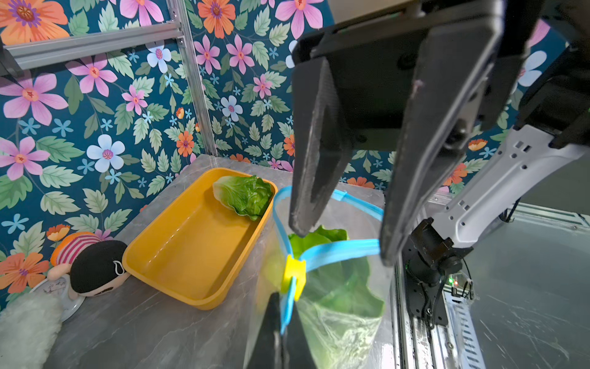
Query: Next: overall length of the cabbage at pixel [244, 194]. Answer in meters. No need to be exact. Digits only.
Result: 0.16
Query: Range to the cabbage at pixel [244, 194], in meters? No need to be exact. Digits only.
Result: 0.54
